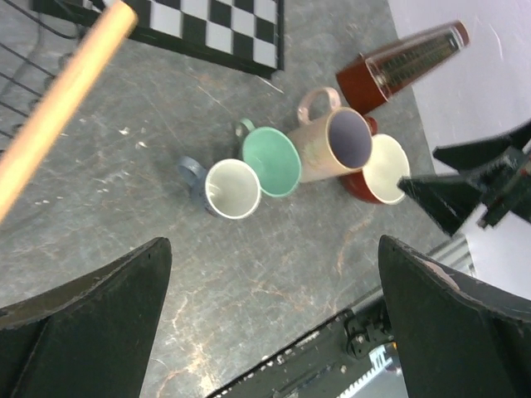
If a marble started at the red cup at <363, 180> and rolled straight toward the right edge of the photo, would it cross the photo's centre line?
no

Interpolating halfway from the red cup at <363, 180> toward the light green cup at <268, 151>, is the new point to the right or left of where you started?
left

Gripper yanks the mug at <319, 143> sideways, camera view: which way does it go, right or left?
left

